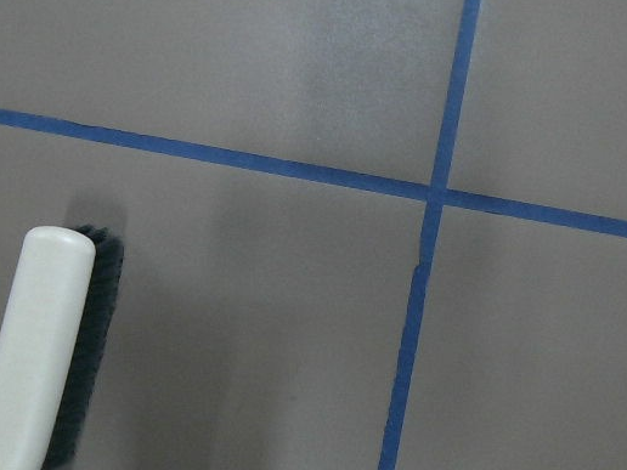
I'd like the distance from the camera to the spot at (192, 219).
Maybe 35 centimetres.

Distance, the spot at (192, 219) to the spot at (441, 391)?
Roughly 19 centimetres.

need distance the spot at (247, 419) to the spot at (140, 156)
Approximately 18 centimetres.

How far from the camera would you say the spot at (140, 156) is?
I'd estimate 35 centimetres.

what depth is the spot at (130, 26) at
Depth: 36 centimetres.

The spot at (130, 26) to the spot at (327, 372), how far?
~25 centimetres

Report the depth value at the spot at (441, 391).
34 centimetres or so.

